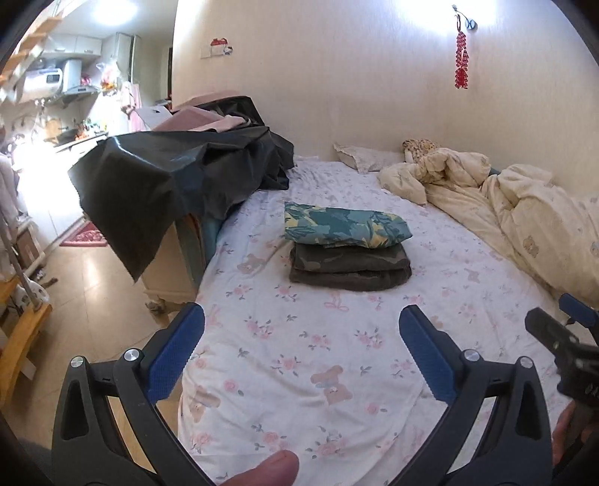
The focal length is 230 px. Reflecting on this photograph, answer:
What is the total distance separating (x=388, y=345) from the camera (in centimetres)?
36.2

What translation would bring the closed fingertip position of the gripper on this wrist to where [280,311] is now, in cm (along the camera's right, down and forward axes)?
(-3.8, 10.0, 28.8)

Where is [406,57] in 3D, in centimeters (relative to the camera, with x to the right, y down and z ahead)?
(77.9, -134.8, 115.4)

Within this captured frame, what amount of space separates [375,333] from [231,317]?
26.5 centimetres

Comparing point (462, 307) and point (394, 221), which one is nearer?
point (462, 307)

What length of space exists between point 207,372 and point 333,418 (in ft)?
0.639

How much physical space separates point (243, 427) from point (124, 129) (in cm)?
311.0

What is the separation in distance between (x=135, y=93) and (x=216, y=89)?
5.673 ft

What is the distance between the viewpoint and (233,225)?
609mm

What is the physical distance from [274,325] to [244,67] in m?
1.543

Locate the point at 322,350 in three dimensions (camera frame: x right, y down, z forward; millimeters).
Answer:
(36, 183, 353)

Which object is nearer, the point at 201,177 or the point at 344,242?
the point at 201,177

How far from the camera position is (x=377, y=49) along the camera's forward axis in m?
1.136

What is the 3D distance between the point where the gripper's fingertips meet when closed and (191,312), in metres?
0.062

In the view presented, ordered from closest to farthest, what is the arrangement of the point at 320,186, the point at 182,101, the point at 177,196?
the point at 177,196 < the point at 320,186 < the point at 182,101

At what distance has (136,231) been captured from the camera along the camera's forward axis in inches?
17.50

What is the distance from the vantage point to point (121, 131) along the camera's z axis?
1904 millimetres

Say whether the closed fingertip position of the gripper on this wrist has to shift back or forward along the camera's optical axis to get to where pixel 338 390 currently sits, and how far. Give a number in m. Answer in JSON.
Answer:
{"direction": "forward", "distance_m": 0.155}

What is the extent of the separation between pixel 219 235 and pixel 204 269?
0.342ft

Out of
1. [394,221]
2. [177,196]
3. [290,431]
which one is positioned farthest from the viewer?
[394,221]

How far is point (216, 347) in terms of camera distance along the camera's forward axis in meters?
0.324

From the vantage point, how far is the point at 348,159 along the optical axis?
138.8 centimetres

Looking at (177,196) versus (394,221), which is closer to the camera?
(177,196)

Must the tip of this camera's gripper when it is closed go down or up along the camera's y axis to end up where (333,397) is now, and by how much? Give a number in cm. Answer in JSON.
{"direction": "down", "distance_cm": 19.4}

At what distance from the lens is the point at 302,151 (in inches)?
60.33

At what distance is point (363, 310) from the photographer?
43.3 centimetres

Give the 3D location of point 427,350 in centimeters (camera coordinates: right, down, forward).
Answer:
(5.2, 4.5, 7.6)
